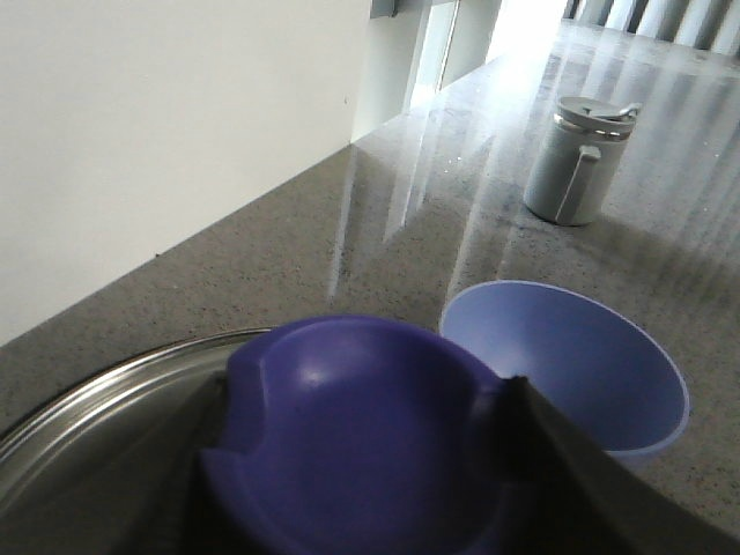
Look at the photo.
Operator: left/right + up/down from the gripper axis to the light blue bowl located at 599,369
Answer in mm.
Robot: 165 millimetres right / 146 millimetres down
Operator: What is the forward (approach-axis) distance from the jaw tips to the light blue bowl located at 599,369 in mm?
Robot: 251 millimetres
